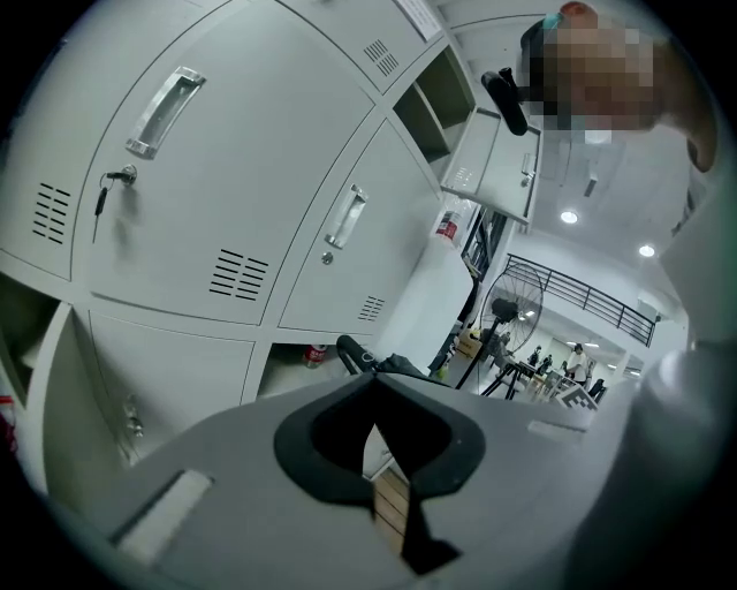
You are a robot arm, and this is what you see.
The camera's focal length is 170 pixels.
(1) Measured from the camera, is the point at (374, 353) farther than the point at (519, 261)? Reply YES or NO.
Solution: NO.
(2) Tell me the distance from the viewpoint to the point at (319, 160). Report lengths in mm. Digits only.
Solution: 200
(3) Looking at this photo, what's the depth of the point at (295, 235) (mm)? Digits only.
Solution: 228
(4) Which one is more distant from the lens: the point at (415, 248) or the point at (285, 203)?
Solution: point at (415, 248)
